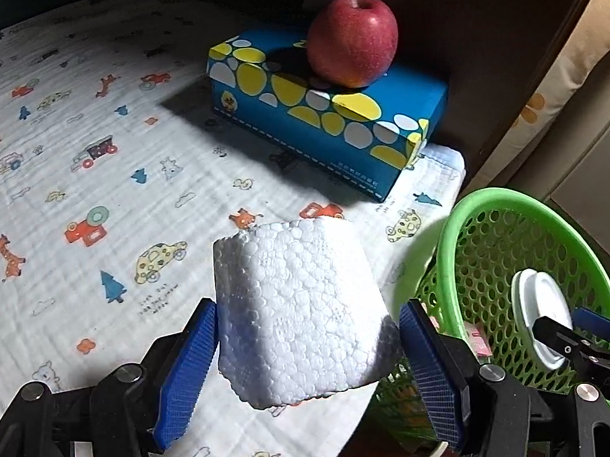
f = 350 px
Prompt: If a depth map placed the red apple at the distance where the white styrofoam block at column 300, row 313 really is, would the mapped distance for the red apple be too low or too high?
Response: too low

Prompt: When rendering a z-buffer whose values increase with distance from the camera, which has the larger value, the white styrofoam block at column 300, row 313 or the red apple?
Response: the red apple

